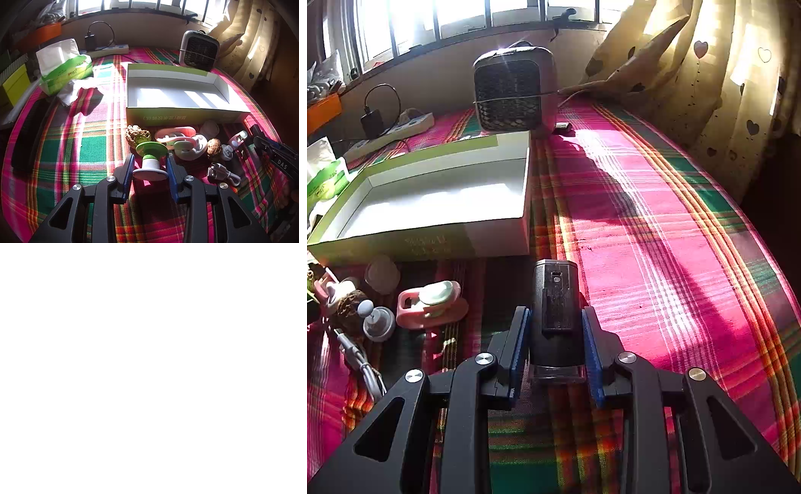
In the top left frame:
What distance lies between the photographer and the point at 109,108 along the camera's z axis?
177 millimetres

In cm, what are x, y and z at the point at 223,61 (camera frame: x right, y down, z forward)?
(51.7, -45.2, 57.9)

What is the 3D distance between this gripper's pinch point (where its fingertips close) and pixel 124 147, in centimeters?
3.3

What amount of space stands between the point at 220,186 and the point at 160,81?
0.756 ft

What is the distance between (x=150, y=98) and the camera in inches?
7.76

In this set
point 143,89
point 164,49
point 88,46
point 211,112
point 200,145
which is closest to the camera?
point 200,145

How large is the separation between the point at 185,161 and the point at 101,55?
1.426ft

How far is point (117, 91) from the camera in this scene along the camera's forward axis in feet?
0.674

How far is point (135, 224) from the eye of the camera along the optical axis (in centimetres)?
8.5

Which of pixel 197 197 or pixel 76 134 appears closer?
pixel 197 197

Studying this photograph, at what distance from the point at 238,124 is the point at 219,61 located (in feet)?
2.230

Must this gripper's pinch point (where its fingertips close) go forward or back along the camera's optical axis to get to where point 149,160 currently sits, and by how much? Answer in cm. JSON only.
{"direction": "back", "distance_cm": 2.7}

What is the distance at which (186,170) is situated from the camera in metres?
0.127

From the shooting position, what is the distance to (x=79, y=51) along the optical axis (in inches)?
13.30

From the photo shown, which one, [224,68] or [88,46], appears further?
[224,68]

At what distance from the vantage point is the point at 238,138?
141 millimetres

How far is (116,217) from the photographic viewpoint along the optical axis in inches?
3.43

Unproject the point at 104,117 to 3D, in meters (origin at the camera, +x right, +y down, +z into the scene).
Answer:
(-0.067, -0.015, 0.165)

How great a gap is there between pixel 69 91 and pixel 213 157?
10.59 inches

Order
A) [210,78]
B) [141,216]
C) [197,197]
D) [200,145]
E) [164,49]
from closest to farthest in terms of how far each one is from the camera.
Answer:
1. [197,197]
2. [141,216]
3. [200,145]
4. [210,78]
5. [164,49]

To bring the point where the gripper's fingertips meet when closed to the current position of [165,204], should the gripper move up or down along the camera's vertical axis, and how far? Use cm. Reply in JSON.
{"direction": "down", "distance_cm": 4.7}

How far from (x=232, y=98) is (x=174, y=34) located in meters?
0.492

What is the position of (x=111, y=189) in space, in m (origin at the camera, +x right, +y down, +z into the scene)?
(-0.026, 0.043, 0.069)

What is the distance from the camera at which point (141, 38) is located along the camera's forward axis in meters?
0.453

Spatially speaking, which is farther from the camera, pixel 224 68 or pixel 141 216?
pixel 224 68

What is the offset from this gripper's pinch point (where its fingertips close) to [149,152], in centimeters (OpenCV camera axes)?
(0.0, -1.0, -2.0)

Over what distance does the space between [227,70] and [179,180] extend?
2.755 feet
